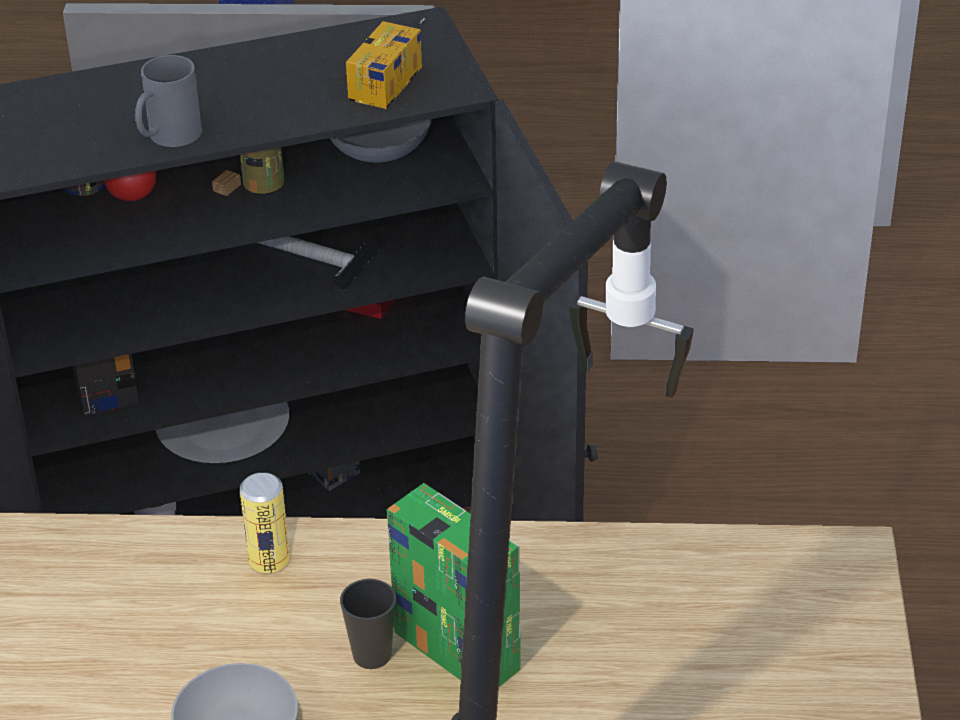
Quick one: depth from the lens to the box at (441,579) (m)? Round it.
~2.5 m

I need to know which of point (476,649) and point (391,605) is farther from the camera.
Point (391,605)

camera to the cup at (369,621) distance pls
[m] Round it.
~2.5 m

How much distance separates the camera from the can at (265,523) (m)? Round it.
~2.7 m

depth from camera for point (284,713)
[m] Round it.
~2.5 m

